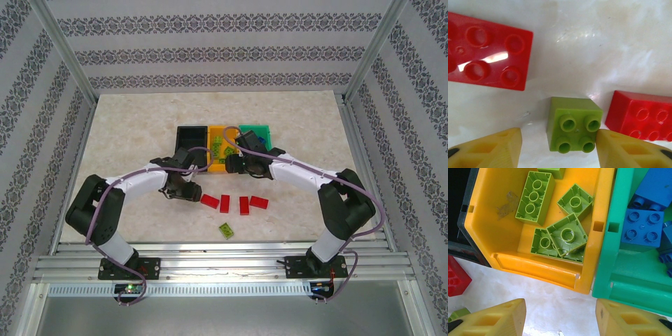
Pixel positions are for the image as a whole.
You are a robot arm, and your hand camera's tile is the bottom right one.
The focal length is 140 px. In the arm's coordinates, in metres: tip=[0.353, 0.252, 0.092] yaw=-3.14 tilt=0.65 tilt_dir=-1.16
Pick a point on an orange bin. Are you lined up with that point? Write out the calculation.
Orange bin: at (536, 267)
Spot straight below the gripper: (574, 294)
Offset right in the picture ≈ -0.036 m
Offset up in the picture ≈ 0.027 m
Picture right, in the arm's axes = (cos(yaw), sin(yaw)) = (cos(-3.14), sin(-3.14)) = (-1.000, -0.002)
Picture up, in the arm's axes = (-sin(yaw), cos(yaw)) = (0.002, -1.000)
Move = offset right × picture right + offset up × picture up = -0.036 × (-1.000, -0.002) + 0.027 × (0.002, -1.000) = (0.036, -0.027) m
Goal = tip + move = (0.353, 0.252) + (0.036, -0.027) = (0.389, 0.225) m
Length of the move = √(0.036² + (-0.027)²) = 0.045 m
Lined up (within 0.02 m)? 0.045 ≥ 0.02, so no
